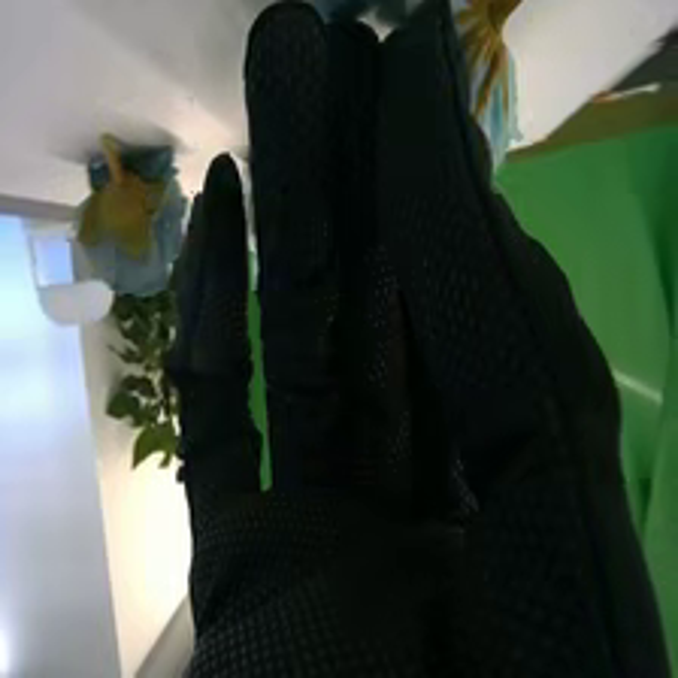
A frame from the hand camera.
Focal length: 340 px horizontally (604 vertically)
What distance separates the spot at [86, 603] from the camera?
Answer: About 8.4 ft.
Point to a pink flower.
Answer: I can't find the pink flower in this picture.
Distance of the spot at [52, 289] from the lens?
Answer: The camera is 7.7 ft from the spot at [52, 289].
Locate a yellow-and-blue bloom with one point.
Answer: [128, 219]
